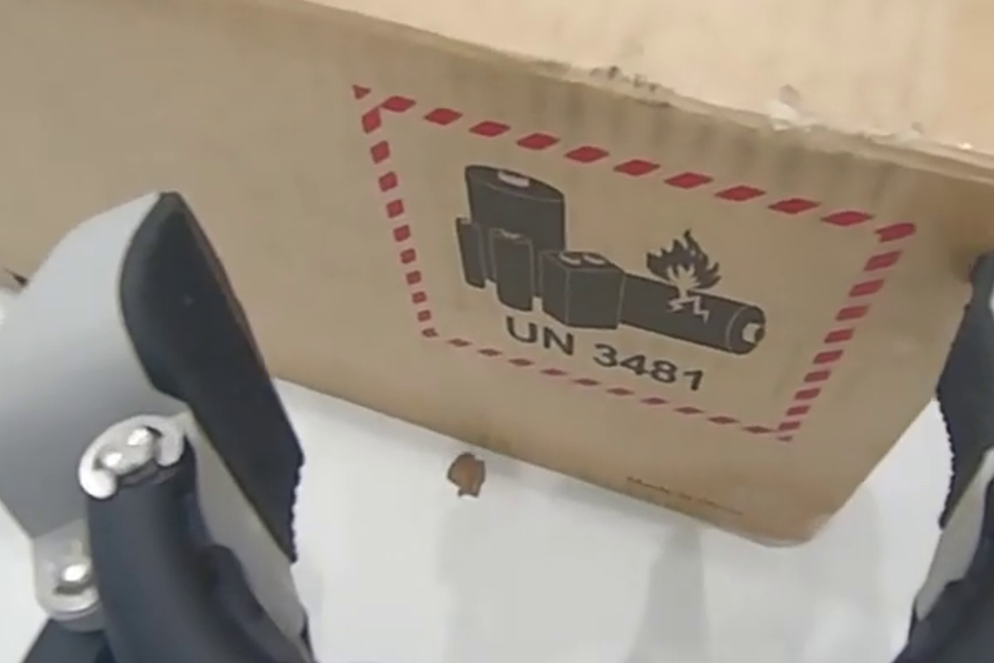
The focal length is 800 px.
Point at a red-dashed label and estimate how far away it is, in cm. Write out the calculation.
Position in the image: (590, 267)
Endpoints: (385, 216), (857, 333)
Apparent size = √((857 − 385)² + (333 − 216)²) = 486 px
Physical size ≈ 9.9 cm
Distance from the camera = focal length × physical size / apparent size = 800 × 9.9 / 486 = 16.3 cm
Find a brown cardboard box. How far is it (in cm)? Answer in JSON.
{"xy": [605, 34], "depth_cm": 12.3}
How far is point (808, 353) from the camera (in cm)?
16.5
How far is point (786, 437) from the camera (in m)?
0.191
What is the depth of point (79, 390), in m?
0.083
